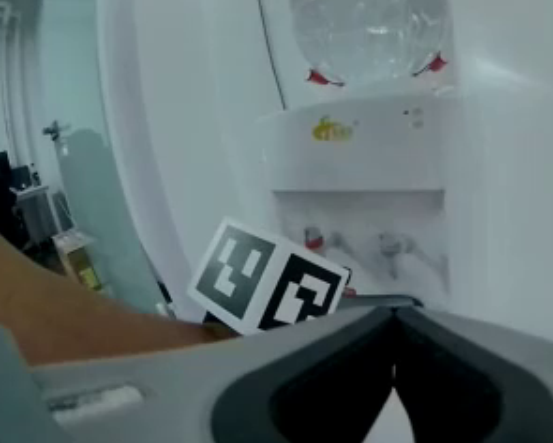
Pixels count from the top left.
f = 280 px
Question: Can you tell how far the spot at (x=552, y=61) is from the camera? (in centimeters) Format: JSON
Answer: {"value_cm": 27.7}

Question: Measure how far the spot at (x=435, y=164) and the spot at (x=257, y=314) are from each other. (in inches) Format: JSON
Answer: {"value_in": 8.4}

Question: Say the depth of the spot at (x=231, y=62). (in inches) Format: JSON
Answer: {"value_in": 30.4}

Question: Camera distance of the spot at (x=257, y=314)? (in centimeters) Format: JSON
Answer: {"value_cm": 18.0}

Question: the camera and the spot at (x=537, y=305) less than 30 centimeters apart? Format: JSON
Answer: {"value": false}

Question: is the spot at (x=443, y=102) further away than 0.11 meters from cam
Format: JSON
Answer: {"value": true}

